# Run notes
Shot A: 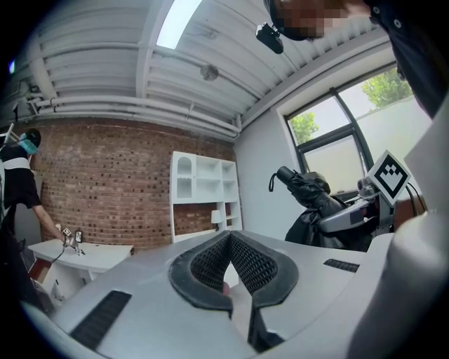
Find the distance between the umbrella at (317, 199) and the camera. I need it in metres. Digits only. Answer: 0.18
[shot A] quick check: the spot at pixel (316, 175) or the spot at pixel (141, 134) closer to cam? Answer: spot at pixel (316, 175)
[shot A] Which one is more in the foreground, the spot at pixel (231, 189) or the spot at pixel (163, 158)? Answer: spot at pixel (163, 158)
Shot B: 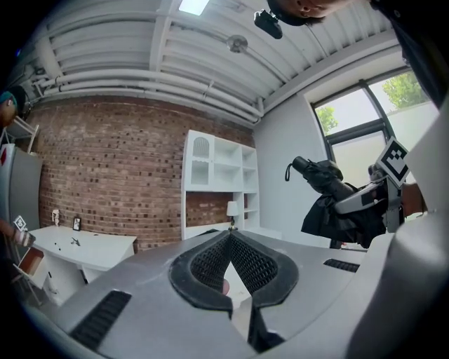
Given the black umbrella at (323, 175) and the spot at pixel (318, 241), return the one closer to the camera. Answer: black umbrella at (323, 175)
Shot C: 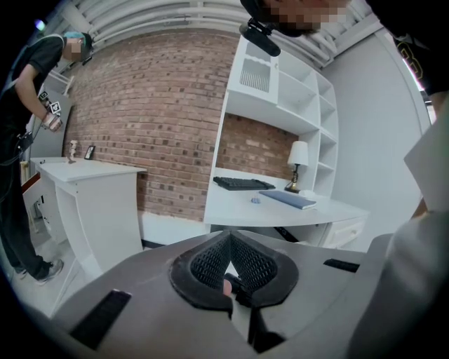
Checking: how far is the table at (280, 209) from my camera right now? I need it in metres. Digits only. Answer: 0.27
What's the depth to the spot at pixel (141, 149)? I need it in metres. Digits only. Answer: 0.71
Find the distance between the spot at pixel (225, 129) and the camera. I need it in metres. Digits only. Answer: 0.80
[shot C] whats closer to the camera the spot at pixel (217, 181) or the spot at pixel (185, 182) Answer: spot at pixel (217, 181)
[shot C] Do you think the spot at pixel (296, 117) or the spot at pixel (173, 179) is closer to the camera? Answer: spot at pixel (296, 117)
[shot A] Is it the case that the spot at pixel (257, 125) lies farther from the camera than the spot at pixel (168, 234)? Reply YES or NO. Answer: YES
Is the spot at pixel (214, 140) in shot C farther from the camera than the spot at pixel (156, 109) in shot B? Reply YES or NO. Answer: NO
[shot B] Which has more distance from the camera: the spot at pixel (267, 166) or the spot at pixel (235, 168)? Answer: spot at pixel (267, 166)
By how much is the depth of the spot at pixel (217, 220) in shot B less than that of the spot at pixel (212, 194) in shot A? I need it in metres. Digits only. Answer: 0.28
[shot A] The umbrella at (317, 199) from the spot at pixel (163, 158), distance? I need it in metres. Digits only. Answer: 1.72
